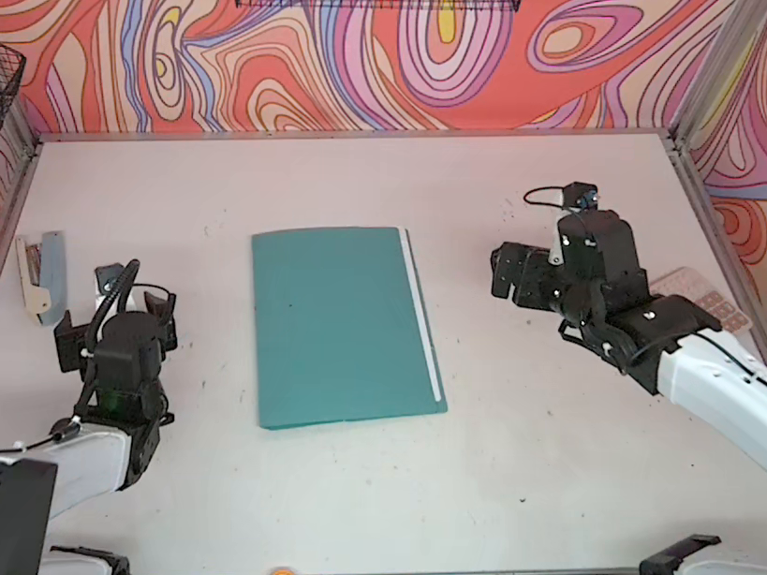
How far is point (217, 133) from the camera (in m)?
1.277
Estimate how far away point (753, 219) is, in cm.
108.7
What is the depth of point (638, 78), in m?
1.211
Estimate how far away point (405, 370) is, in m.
0.939
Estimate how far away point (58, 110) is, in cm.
123.0
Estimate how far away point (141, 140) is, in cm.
128.9
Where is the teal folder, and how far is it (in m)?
(346, 330), 0.979 m
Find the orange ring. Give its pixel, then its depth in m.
(277, 574), 0.774 m
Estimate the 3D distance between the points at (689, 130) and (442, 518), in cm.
85.2
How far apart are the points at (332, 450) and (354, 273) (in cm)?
26.8
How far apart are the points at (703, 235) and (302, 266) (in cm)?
64.8
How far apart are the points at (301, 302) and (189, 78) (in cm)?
45.1
